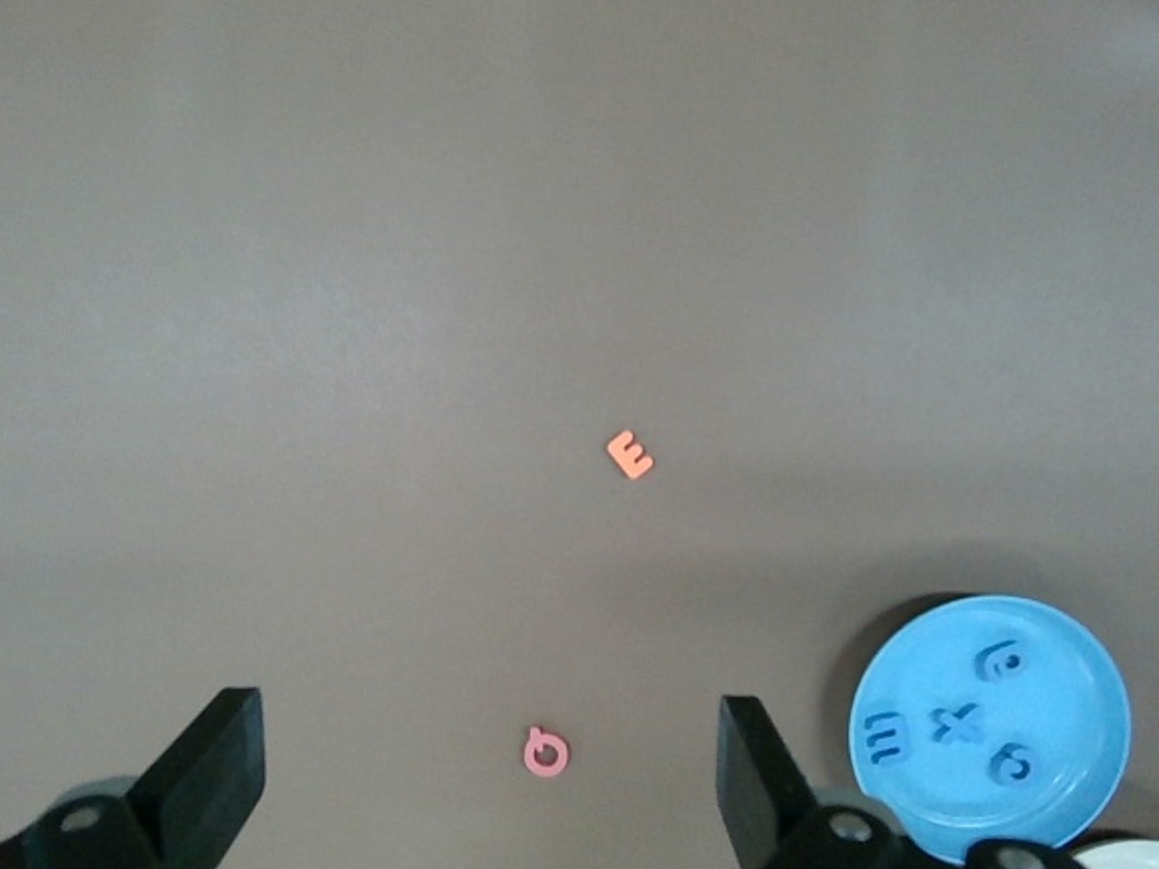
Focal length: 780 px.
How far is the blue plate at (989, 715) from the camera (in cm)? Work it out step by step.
True span ≈ 19.3 cm
Edges: (852, 749), (1128, 700)
Apparent span = √((1128 - 852)² + (749 - 700)²) = 280 px
Distance from the camera = focal length × true span / apparent span = 780 × 19.3 / 280 = 53.8 cm
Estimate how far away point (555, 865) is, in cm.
58.9
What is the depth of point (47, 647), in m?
0.59
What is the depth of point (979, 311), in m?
0.56
